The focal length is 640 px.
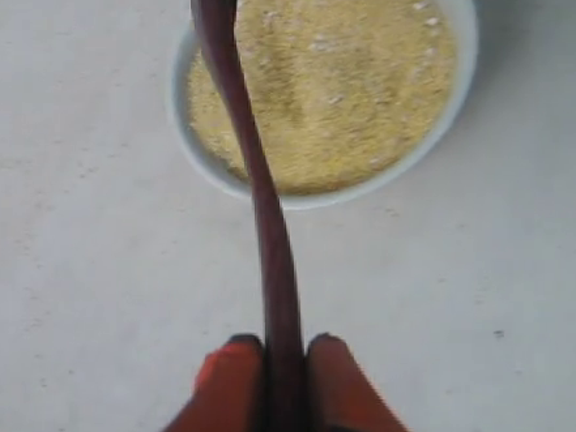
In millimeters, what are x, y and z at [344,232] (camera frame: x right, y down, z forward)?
(25, 8, 288)

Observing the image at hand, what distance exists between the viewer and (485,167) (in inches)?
11.00

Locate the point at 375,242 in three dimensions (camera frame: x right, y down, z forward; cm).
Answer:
(3.9, 1.2, 28.3)

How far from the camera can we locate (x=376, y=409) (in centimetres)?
9.0

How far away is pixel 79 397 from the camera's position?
30.0 centimetres

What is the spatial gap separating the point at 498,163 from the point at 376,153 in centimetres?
6.3

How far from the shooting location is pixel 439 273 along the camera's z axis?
273 millimetres

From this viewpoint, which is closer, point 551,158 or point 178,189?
point 551,158

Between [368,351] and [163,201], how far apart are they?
124 millimetres

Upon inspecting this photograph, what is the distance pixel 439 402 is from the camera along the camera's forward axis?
0.26 metres

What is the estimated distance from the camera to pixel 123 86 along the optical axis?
13.50 inches

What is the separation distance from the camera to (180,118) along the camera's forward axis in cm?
26.5

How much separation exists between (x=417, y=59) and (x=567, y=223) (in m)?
0.09

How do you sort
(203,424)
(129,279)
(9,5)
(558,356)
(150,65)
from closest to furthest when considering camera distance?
(203,424) < (558,356) < (129,279) < (150,65) < (9,5)

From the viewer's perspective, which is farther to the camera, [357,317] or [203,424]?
[357,317]

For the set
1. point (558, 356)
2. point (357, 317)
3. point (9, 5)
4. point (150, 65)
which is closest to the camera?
point (558, 356)

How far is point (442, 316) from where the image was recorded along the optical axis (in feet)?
0.88

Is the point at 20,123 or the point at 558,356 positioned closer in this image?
the point at 558,356

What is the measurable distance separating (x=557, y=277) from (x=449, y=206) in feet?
0.17

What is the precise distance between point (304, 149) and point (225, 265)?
76 mm

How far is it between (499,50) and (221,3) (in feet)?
0.55

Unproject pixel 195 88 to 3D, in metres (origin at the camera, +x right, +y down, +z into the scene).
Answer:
(-0.039, -0.054, 0.272)

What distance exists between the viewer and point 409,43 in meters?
0.26
